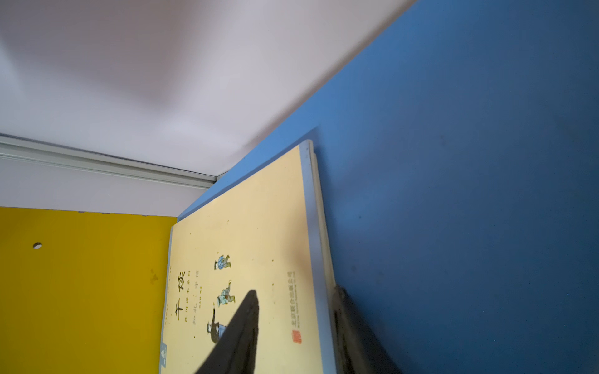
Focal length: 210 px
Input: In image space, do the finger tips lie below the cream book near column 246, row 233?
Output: Yes
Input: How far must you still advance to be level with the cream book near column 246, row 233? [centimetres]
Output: 6 cm
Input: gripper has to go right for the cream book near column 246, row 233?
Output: No
